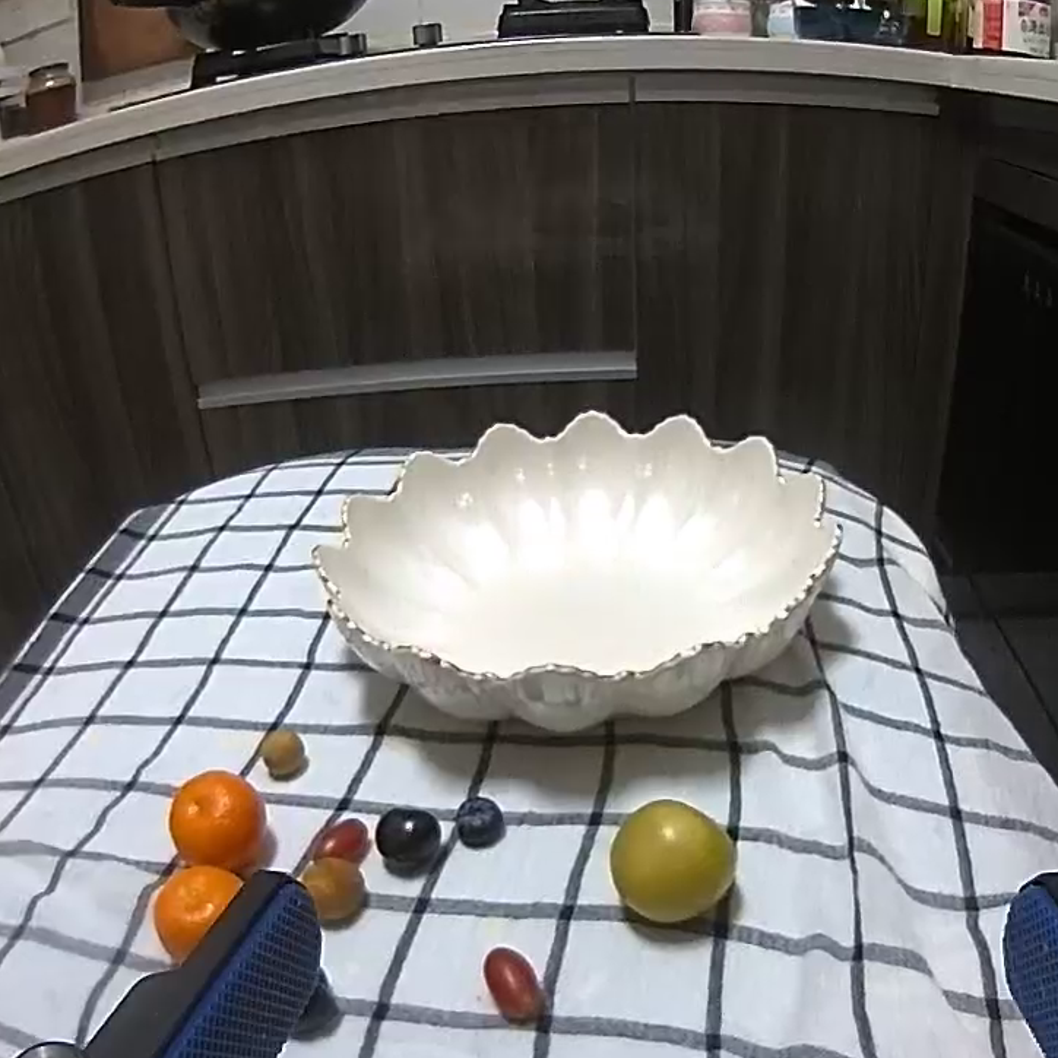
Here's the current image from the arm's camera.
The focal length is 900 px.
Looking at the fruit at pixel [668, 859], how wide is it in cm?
4.6 centimetres
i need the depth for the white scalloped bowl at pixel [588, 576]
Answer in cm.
55.2 centimetres
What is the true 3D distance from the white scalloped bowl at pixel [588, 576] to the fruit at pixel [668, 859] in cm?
25.9 centimetres
